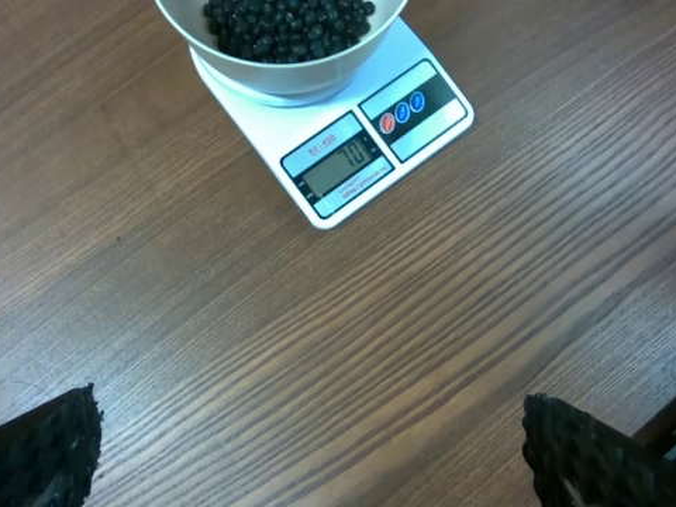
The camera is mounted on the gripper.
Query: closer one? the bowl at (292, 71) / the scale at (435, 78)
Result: bowl
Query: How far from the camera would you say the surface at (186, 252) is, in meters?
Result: 0.336
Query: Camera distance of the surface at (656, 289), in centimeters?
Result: 34.7
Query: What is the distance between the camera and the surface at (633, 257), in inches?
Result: 13.8
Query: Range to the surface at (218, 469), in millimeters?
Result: 311
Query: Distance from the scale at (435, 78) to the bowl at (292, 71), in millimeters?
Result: 137
